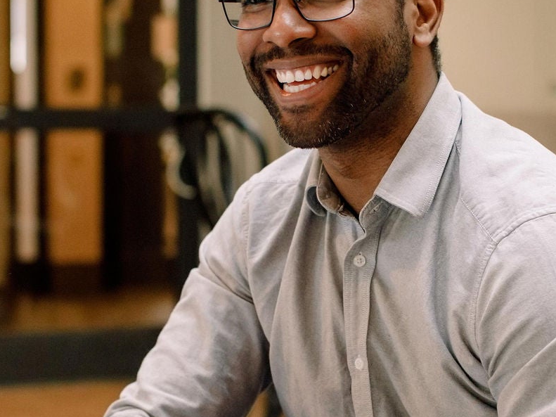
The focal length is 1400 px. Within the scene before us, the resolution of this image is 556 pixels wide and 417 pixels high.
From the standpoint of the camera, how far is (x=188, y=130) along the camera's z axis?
4527mm

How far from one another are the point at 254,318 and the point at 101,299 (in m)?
4.36

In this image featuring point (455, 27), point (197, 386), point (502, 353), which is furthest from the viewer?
point (455, 27)

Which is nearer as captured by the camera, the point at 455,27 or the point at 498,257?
the point at 498,257

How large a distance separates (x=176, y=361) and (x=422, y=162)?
39cm

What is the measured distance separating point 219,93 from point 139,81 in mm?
335

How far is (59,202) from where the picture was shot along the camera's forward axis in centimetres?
585

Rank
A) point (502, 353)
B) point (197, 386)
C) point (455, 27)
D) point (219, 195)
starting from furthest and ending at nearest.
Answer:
1. point (455, 27)
2. point (219, 195)
3. point (197, 386)
4. point (502, 353)

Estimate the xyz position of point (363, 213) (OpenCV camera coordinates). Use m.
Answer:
(0.09, 0.01, 1.50)

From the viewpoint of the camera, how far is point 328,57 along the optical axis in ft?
5.17

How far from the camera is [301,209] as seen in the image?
160 centimetres

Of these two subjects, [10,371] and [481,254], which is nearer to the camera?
[481,254]

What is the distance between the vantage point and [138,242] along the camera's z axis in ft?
19.8

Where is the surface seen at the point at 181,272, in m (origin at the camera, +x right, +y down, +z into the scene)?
(-0.40, 0.27, 5.91)

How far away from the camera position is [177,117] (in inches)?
179

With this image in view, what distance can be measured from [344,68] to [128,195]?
444cm

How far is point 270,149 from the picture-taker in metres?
5.50

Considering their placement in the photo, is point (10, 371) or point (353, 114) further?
point (10, 371)

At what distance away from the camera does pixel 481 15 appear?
17.8 feet

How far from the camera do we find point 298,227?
1.58 metres

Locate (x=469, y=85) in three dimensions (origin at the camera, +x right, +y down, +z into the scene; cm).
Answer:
(74, -47, 539)

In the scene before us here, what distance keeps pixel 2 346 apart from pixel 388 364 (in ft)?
14.1

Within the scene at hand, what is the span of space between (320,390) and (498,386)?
25cm
